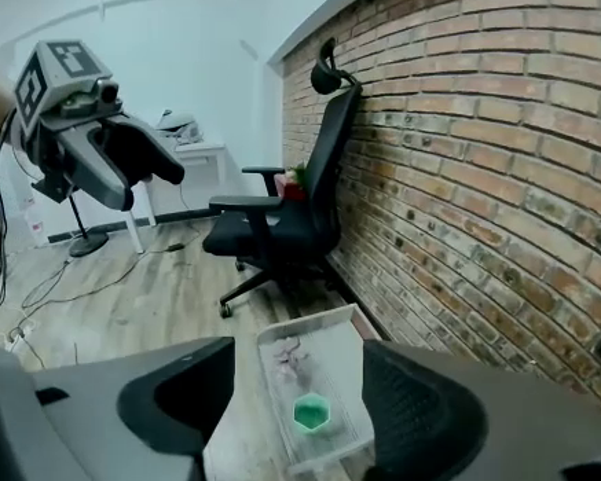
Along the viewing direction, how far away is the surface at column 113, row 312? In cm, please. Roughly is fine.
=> 93
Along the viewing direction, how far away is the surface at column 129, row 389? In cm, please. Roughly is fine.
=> 4
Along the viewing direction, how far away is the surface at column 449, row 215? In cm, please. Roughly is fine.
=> 52
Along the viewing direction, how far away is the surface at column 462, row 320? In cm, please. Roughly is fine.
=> 51
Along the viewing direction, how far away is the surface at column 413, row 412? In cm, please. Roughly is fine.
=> 5
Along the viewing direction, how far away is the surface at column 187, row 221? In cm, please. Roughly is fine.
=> 196
